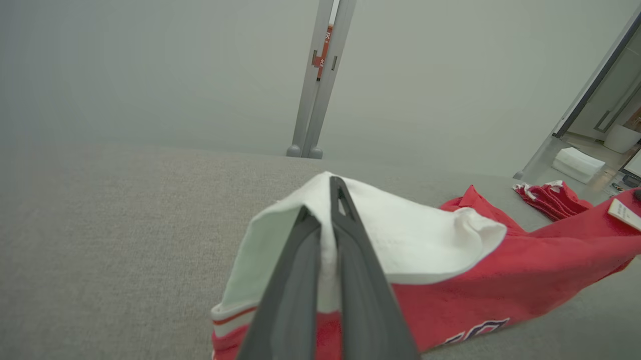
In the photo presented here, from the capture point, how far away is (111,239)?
207 mm

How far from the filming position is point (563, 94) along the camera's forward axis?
2.885 feet

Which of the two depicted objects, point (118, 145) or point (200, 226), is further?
point (118, 145)

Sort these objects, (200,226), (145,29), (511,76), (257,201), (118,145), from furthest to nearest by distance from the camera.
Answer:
(511,76)
(145,29)
(118,145)
(257,201)
(200,226)

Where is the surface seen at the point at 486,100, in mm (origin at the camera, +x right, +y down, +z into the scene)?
(552, -230, 810)

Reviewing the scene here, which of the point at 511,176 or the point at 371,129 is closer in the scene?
the point at 371,129

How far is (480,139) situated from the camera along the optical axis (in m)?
0.907

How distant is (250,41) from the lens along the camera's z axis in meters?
0.554

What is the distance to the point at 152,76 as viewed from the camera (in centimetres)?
54.5

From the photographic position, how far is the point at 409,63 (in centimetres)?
67.0

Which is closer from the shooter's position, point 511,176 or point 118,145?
point 118,145

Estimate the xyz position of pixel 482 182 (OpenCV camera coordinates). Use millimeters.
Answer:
(341, 28, 515)

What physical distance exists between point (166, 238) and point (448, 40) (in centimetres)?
77.7

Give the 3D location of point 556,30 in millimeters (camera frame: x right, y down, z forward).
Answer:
(723, -428, 718)

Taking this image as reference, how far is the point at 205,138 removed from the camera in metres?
0.656

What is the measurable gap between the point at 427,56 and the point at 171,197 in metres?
0.702

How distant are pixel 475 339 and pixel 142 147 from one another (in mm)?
447

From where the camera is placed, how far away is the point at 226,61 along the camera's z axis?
565 mm

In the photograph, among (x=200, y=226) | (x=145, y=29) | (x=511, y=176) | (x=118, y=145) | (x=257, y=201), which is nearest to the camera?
(x=200, y=226)

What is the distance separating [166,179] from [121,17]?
0.425 meters

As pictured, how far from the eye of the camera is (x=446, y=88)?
744 mm

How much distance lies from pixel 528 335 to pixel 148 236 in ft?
1.208

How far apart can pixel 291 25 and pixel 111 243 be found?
0.538 m
